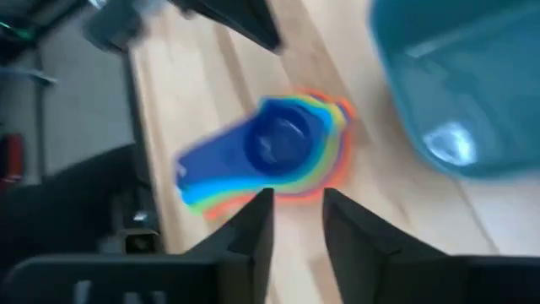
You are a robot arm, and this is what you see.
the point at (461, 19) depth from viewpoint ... 21.1 cm
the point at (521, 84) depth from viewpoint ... 19.0 cm
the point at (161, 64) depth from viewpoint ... 33.9 cm
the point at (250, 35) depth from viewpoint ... 19.7 cm
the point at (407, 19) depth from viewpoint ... 20.6 cm
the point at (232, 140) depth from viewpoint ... 19.3 cm
